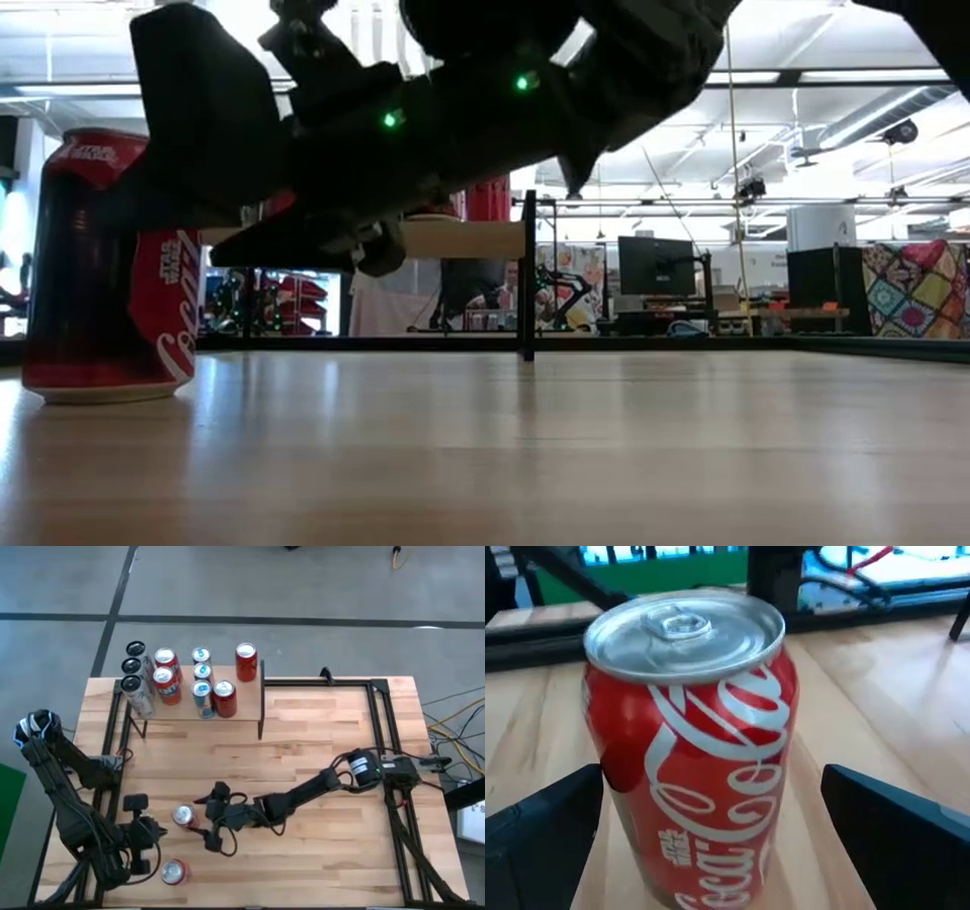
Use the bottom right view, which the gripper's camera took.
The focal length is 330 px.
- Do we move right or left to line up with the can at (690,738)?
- left
